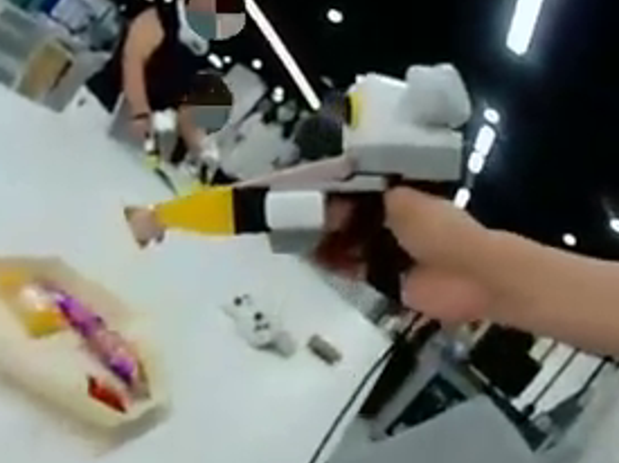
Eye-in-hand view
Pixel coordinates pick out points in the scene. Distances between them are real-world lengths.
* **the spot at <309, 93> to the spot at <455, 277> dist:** 5130 mm
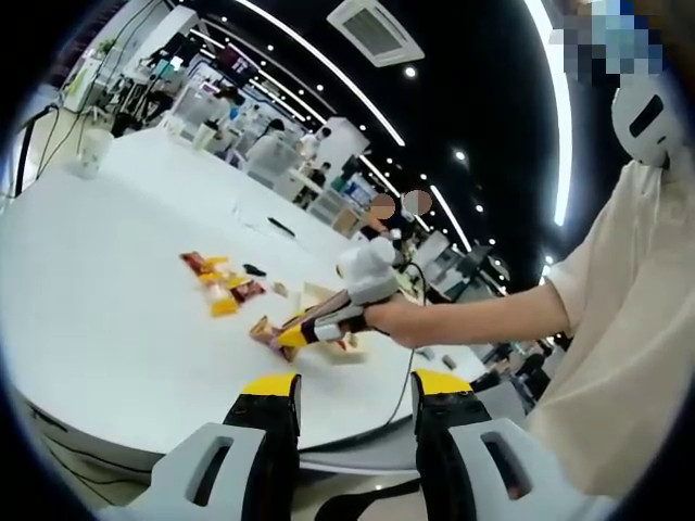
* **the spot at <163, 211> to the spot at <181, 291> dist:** 220 mm
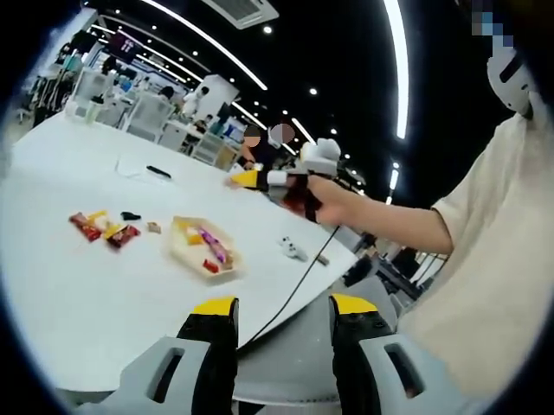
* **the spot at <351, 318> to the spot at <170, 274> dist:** 338 mm
